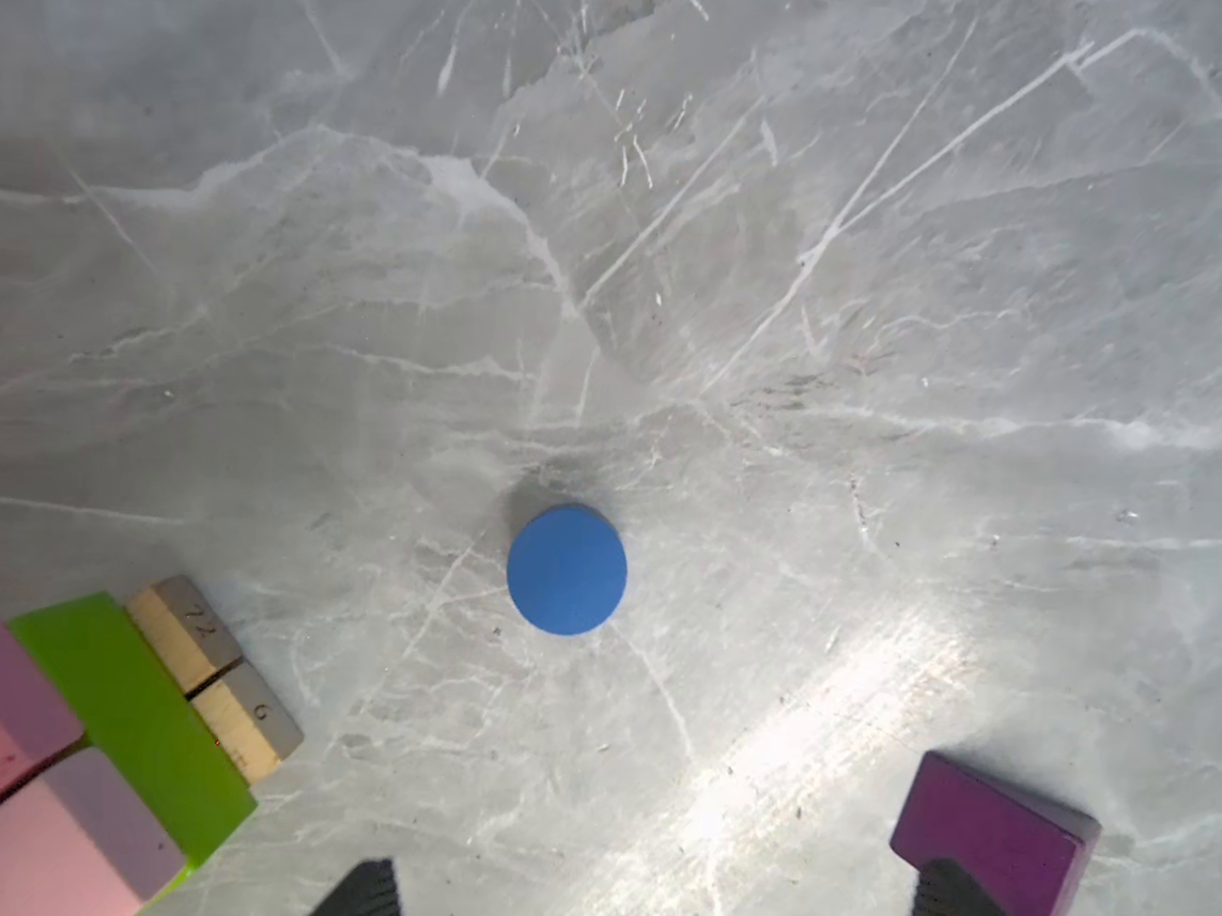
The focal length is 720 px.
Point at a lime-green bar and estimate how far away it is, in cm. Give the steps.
Position in the image: (81, 640)
Opposite edges: (57, 605), (223, 841)
Apparent size = sqrt((223 - 57)^2 + (841 - 605)^2) = 289 px
True size ≈ 6.0 cm
Depth = focal length * true size / apparent size = 720 * 6.0 / 289 = 14.9 cm
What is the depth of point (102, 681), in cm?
15.5
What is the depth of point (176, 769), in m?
0.158
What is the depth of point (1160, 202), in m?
0.203
